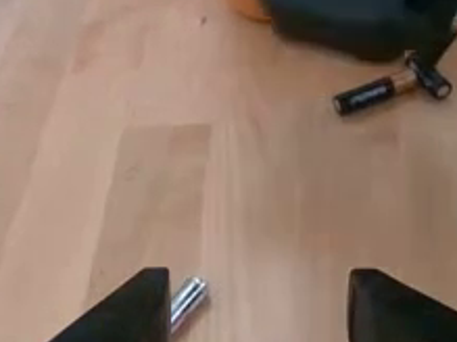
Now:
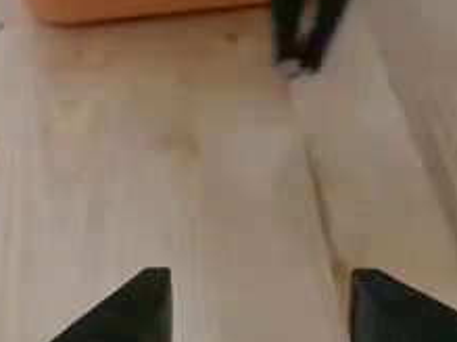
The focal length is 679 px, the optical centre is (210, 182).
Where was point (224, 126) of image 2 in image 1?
[422, 119]
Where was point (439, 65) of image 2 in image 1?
out of view
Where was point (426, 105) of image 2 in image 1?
out of view
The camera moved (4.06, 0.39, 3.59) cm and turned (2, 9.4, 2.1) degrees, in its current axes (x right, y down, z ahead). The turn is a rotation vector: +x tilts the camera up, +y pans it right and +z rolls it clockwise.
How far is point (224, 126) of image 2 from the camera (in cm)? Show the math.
Same point in image 1: (422, 119)
Lens distortion: small
Corrected for the turn = (422, 119) rotated by (-2, -9.4, -2.1) degrees = (302, 139)
Shift in x = 302 − 224 = 78 px
Pixels from centre = 302 − 210 = 92 px
Depth = (focal length × move right − pixels from centre × move ahead) ÷ shift = (679 × 4.06 − 92 × 3.59) ÷ 78 = (2756.74 − 330.28) ÷ 78 = 2426.46 ÷ 78 = 31.1 cm
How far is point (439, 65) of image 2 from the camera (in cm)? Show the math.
Same point in image 1: out of view, so can't triangulate
Estimated depth ≈ 32.7 cm
